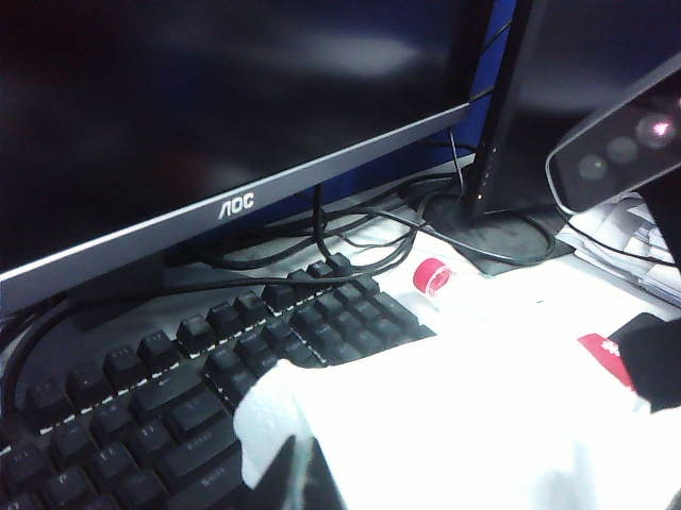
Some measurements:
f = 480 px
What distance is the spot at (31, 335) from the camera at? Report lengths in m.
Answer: 0.280 m.
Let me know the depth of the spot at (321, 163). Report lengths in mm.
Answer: 285 mm.
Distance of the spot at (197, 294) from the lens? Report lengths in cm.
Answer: 35.9 cm.
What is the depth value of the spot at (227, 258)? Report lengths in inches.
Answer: 15.9 in.
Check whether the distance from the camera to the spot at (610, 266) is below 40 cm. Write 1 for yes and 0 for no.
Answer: 0
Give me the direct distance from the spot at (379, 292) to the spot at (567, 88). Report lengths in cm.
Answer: 28.8 cm.
